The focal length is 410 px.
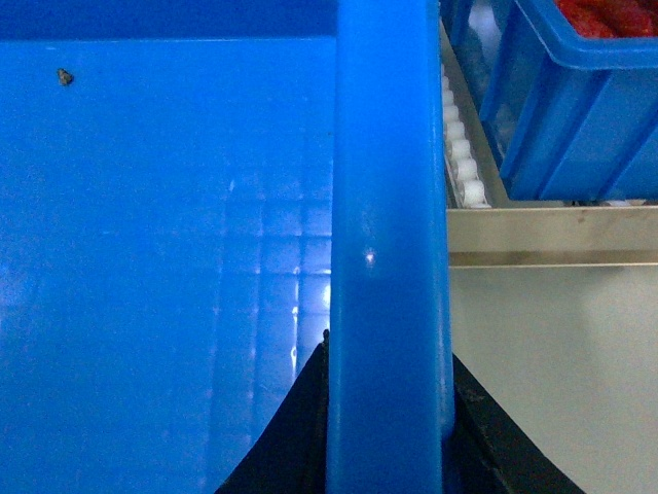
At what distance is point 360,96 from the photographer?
2.81 inches

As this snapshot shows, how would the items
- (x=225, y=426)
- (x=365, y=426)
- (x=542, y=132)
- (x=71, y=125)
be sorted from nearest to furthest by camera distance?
(x=365, y=426) → (x=225, y=426) → (x=71, y=125) → (x=542, y=132)

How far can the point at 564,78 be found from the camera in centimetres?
31.6

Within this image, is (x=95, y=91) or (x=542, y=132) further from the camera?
(x=542, y=132)

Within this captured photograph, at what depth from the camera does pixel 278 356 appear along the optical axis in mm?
212

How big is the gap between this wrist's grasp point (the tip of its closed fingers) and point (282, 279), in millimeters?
130

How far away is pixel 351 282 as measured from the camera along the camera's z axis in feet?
0.214

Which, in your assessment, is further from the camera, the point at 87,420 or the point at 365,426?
the point at 87,420

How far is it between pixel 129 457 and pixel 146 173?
153mm

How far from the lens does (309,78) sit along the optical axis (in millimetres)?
264

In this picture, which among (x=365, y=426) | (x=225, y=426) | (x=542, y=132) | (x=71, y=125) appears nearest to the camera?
(x=365, y=426)

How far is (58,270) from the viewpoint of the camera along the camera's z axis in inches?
9.22

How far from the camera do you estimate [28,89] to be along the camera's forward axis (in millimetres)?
265

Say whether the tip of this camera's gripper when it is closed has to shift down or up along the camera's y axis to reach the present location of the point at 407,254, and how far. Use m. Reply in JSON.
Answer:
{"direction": "up", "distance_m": 0.023}

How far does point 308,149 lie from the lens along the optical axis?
253 mm

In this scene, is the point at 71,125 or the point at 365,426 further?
the point at 71,125

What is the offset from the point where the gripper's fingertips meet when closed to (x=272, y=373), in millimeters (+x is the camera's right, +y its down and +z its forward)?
(-40, 37, 108)

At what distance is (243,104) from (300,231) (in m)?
0.093

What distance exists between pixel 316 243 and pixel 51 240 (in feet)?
0.509

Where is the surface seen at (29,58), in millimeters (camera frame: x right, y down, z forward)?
(-198, -128, 267)

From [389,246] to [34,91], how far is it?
0.998 ft

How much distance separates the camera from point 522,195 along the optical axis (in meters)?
0.432

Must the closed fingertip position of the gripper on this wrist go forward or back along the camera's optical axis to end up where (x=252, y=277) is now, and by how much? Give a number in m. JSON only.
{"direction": "forward", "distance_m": 0.124}

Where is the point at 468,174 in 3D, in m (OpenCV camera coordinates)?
(0.154, -0.093, 0.471)

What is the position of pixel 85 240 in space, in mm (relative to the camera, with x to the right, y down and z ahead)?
(-145, -9, 238)

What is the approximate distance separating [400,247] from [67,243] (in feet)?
0.786

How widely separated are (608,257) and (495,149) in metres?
0.175
